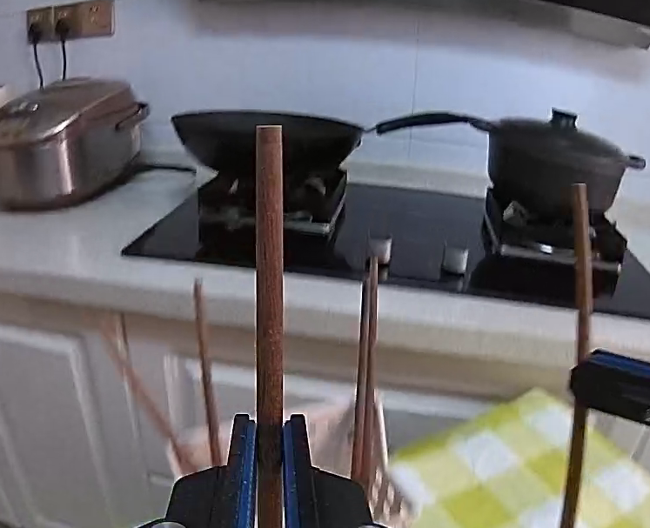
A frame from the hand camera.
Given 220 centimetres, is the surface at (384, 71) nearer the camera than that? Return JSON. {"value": true}
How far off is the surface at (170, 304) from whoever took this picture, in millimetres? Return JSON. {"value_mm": 626}
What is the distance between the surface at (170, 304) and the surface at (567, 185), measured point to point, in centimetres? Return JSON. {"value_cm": 56.9}
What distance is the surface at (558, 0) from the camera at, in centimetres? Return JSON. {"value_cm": 83.9}
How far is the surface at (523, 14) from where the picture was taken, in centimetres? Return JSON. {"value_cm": 88.7}
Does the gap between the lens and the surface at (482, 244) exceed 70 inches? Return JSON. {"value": false}
